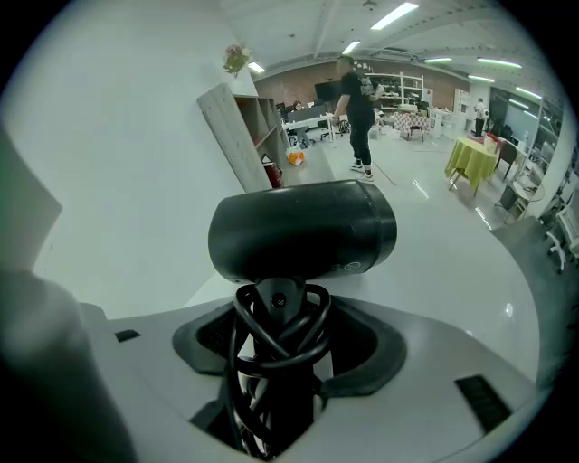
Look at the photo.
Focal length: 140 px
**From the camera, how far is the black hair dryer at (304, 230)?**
About 0.074 m.

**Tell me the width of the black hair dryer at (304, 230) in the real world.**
About 0.060 m.

